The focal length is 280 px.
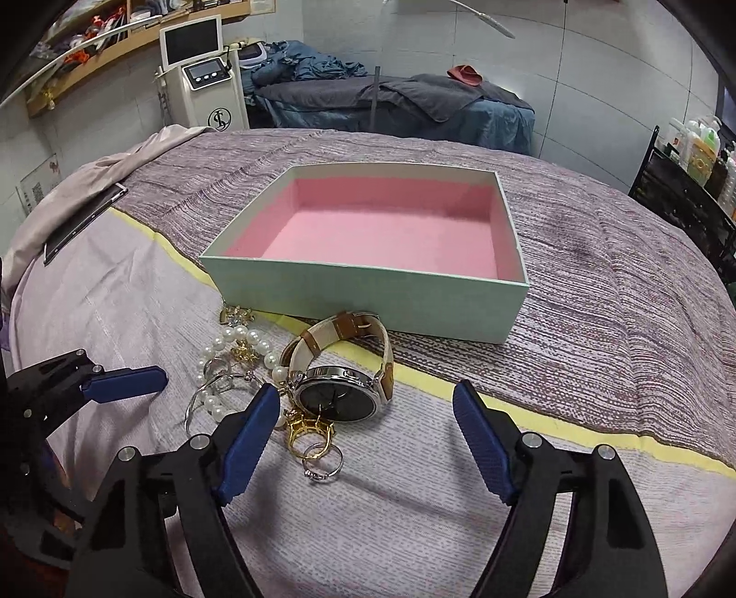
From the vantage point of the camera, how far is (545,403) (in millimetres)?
126

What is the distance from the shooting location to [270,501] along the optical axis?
103mm

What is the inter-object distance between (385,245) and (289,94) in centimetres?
151.1

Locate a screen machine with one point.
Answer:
(203, 72)

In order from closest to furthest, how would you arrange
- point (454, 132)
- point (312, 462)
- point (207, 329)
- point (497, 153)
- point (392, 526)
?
point (392, 526) < point (312, 462) < point (207, 329) < point (497, 153) < point (454, 132)

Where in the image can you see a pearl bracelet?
(216, 348)

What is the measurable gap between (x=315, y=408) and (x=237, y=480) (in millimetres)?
63

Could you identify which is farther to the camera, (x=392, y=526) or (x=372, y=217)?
(x=372, y=217)

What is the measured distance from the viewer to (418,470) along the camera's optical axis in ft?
0.37

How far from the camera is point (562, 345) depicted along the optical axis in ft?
0.48

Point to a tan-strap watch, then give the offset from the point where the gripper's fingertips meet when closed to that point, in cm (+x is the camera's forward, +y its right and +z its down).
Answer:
(340,397), offset (-1.0, -1.3, 0.2)

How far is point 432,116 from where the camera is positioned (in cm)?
67.7

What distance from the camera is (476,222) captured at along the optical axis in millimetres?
237

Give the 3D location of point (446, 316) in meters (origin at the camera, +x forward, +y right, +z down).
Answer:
(0.147, 0.042, 0.004)

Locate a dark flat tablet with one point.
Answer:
[82, 221]

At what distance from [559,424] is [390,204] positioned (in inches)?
9.11

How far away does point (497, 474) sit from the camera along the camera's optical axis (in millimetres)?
65

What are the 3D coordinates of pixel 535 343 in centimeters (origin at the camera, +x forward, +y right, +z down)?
(15.2, 10.4, 2.1)

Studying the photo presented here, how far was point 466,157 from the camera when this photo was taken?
13.58 inches

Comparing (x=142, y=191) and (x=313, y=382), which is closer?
(x=313, y=382)

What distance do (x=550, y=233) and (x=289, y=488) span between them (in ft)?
0.93

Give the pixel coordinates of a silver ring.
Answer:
(321, 464)
